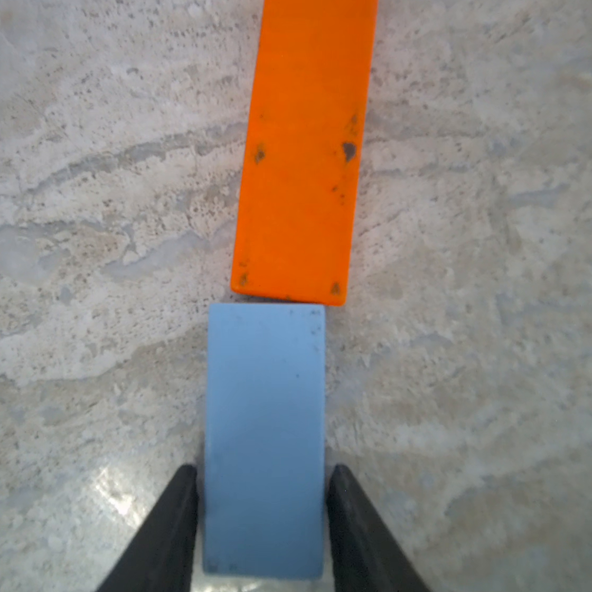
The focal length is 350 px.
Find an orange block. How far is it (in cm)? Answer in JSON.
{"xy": [314, 57], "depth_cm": 8.9}
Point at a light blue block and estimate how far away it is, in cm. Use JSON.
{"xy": [265, 339], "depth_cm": 8.6}
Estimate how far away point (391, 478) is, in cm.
9.7
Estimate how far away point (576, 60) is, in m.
0.102
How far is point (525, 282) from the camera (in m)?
0.099
